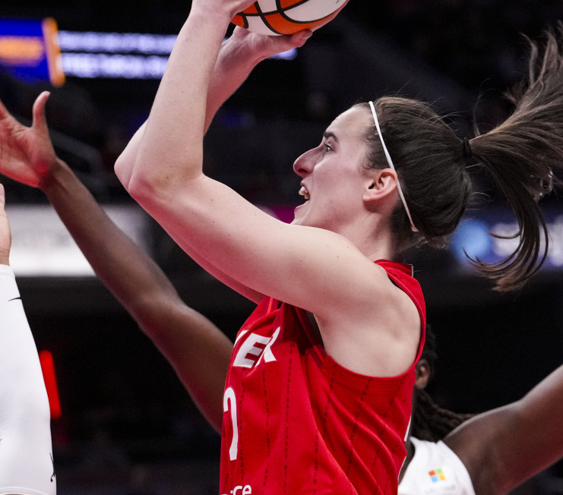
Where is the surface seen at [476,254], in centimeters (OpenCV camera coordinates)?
(216, 8, 1285)

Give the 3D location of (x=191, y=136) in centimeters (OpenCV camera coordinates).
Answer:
(-17, -21, 214)

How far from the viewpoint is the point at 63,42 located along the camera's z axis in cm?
1649

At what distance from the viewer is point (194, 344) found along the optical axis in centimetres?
314

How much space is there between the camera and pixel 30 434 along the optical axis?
106 inches

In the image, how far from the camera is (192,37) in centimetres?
218

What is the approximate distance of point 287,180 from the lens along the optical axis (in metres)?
14.3

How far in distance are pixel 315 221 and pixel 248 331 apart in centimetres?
27

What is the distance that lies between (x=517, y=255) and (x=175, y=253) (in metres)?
10.3

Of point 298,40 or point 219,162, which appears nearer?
point 298,40

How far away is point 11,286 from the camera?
2.73 metres

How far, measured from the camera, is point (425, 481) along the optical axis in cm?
314

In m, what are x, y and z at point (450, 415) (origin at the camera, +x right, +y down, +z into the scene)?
(0.52, 0.52, 3.59)

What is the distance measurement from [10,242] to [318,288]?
3.08 ft

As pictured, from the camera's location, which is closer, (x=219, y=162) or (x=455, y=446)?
(x=455, y=446)

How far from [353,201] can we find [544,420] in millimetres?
1097

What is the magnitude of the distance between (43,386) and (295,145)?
14.1 meters

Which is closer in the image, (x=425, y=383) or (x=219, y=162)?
(x=425, y=383)

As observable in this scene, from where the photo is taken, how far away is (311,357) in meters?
2.27

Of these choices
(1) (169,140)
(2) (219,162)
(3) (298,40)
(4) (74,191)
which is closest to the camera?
(1) (169,140)

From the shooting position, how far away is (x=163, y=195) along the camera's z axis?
2133mm

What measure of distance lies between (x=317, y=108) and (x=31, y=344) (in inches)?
575

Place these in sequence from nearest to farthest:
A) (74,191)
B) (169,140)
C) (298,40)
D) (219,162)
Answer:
1. (169,140)
2. (298,40)
3. (74,191)
4. (219,162)
